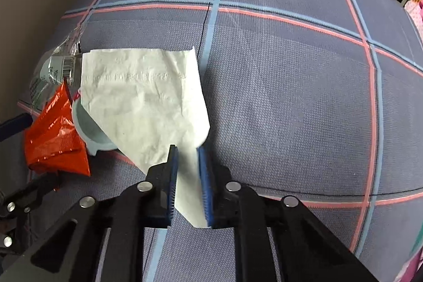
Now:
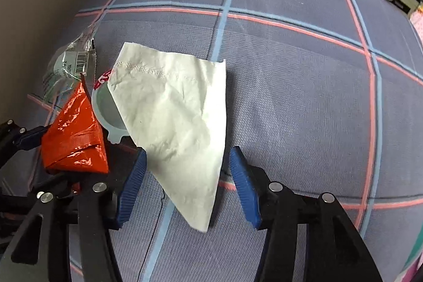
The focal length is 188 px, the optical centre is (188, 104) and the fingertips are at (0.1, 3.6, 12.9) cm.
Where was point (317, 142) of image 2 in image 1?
[317, 141]
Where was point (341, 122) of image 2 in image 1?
[341, 119]
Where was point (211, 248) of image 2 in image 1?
[212, 254]
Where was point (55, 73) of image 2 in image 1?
[42, 79]
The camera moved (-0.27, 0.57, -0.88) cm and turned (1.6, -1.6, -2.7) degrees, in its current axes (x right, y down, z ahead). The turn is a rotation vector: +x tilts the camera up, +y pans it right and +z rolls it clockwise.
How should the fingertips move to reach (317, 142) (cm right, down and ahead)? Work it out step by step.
Match in image 1: (317, 141)
Lens distortion: large, but it mostly cancels out here
Corrected for the turn = (317, 141) rotated by (-1.6, 1.6, 2.7) degrees = (324, 154)
Shift in y = 154 - 142 = 12 px
Pixels from centre = 154 - 104 = 50 px
Depth = (focal length * move down - pixels from centre * move ahead) / shift = (188 * 0.57 - 50 * (-0.88)) / 12 = (107.16 - (-44)) / 12 = 151.16 / 12 = 12.6 cm
Right of the camera ≈ 10.7 cm
Down from the camera ≈ 3.1 cm
Offset = (right, down, depth) - fingertips = (10.7, 3.1, 12.6) - (0.1, 3.6, 12.9) = (10.6, -0.5, -0.3) cm
Would closing now pinch that exact spot? no
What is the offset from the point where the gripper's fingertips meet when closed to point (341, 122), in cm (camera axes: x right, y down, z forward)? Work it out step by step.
Match in image 1: (341, 119)
Lens distortion: too large to triangulate
Depth by eye ≈ 11.7 cm
Right of the camera ≈ 12.7 cm
Down from the camera ≈ 1.5 cm
Offset = (right, down, depth) - fingertips = (12.7, 1.5, 11.7) - (0.1, 3.6, 12.9) = (12.6, -2.1, -1.2) cm
Would closing now pinch that exact spot? no
